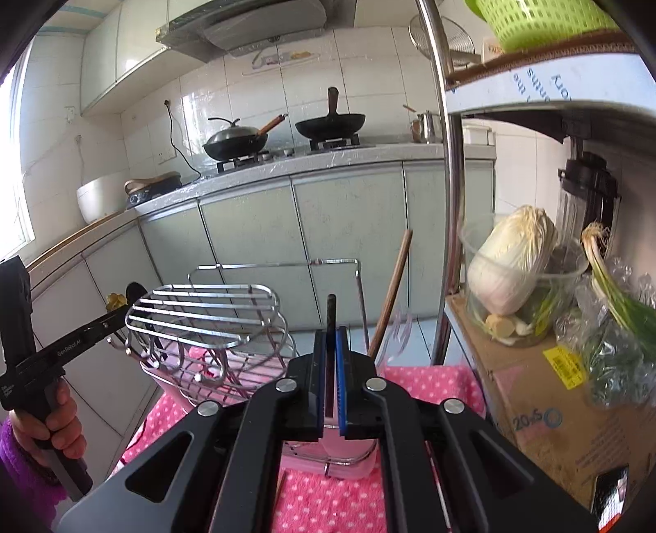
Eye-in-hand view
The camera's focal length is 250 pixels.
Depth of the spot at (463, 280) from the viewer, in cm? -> 47.1 cm.
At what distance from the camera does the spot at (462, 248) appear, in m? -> 0.429 m.
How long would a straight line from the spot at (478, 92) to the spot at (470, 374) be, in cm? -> 39.7 cm.
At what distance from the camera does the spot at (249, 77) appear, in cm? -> 107.5 cm.
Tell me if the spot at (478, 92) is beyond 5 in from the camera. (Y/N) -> Y.
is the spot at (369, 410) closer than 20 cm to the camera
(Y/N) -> Y.
